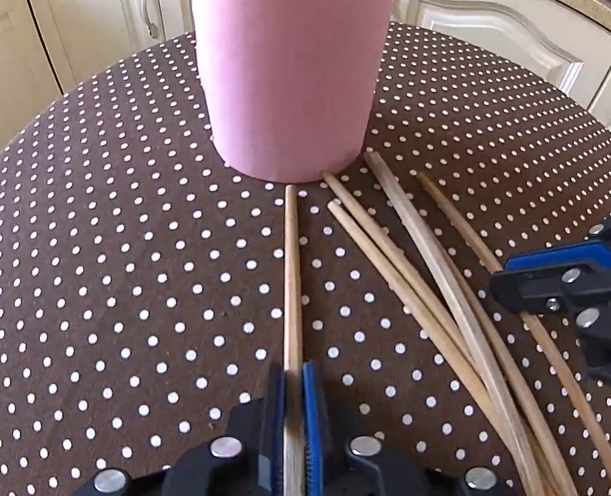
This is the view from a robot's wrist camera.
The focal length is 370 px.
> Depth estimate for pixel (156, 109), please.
Around 20.9 cm.
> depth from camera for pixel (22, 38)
Maybe 60.9 cm.
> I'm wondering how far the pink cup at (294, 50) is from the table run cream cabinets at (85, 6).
The distance is about 82.6 cm.
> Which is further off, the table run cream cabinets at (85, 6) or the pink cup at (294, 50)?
The table run cream cabinets sits farther back.
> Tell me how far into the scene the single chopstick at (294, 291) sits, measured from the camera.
Its depth is about 14.2 cm.
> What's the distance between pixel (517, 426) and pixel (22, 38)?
They're about 109.1 cm apart.
